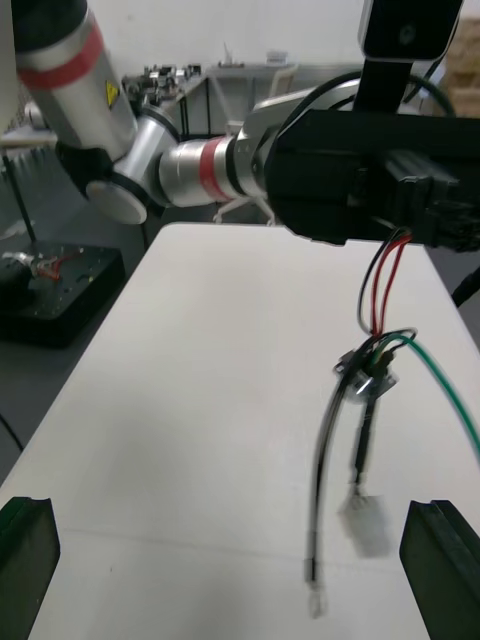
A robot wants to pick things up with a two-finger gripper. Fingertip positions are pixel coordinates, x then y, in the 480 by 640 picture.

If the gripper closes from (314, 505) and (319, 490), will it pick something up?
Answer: No

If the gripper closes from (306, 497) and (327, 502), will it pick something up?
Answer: Yes

